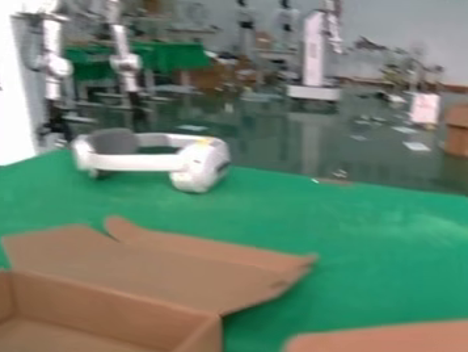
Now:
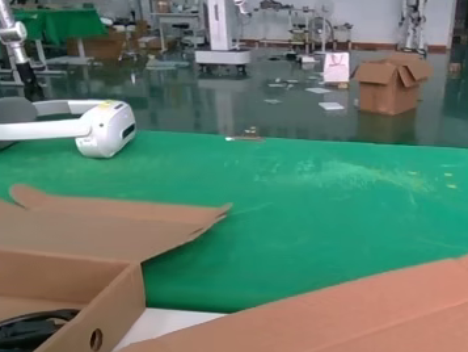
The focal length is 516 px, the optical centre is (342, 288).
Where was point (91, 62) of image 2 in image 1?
[193, 91]
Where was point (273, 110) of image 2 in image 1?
[358, 147]
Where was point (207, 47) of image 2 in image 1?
[301, 83]
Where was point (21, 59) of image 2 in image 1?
[131, 88]
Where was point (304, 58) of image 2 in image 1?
[393, 97]
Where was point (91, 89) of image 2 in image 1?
[190, 116]
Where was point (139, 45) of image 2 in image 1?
[238, 77]
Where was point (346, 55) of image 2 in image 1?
[435, 97]
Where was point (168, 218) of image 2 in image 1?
[252, 264]
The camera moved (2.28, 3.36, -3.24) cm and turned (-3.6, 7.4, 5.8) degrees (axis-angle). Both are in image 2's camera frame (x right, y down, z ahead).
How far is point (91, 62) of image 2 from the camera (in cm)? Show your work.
Match in image 1: (193, 91)
Lens distortion: small
Without the rotation = (193, 91) rotated by (3.6, -7.4, -5.8) degrees = (90, 63)
Shift in x = 90 - 91 = -1 px, too small to triangulate
Depth ~ 495.9 cm
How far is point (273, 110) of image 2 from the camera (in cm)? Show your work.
Match in image 1: (358, 147)
Lens distortion: small
Without the rotation = (358, 147) rotated by (3.6, -7.4, -5.8) degrees = (275, 113)
Shift in y = 113 - 110 = 3 px, too small to triangulate
Depth ~ 368.7 cm
